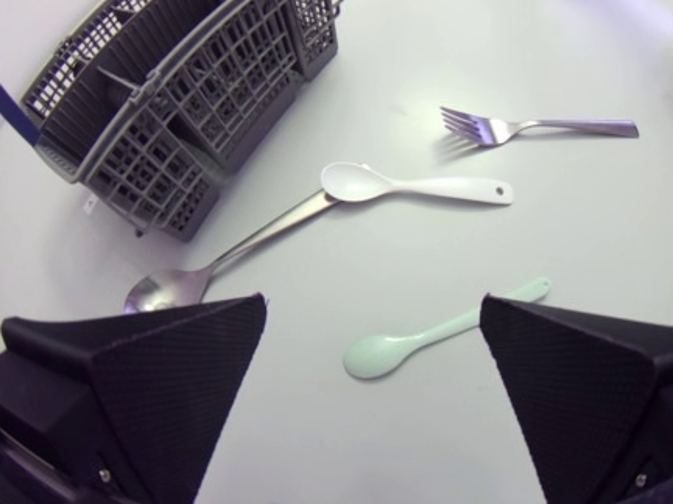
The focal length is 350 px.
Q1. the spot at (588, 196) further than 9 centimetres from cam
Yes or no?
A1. Yes.

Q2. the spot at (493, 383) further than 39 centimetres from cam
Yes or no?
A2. No.

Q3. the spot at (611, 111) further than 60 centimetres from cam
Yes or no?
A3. No.

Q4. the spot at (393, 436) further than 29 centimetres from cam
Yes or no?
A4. No.

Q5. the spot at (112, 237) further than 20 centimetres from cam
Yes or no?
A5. Yes.

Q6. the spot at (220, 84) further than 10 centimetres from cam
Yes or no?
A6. Yes.

